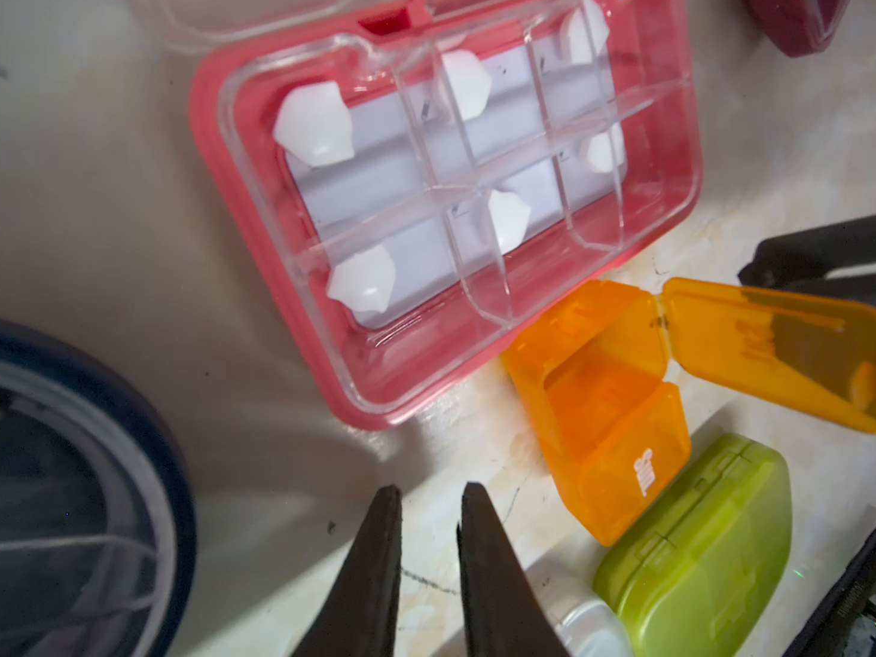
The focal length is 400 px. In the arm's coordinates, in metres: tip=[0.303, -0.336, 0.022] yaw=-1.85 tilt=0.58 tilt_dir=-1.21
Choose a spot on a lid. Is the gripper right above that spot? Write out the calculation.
Lid: at (695, 565)
Spot straight below the gripper: (407, 493)
Offset right in the picture: about 0.102 m
Offset up in the picture: about -0.046 m
Picture right, in the arm's axes = (cos(yaw), sin(yaw)) = (cos(-1.85), sin(-1.85)) = (-0.276, -0.961)
Picture up, in the arm's axes = (-sin(yaw), cos(yaw)) = (0.961, -0.276)
Move = offset right * picture right + offset up * picture up = 0.102 * (-0.276, -0.961) + (-0.046) * (0.961, -0.276) = (-0.072, -0.085) m
New position = tip + move = (0.303, -0.336) + (-0.072, -0.085) = (0.231, -0.421) m
Distance to move = sqrt((-0.072)^2 + (-0.085)^2) = 0.111 m
Lined up (within 0.02 m)? 0.111 >= 0.02, so no
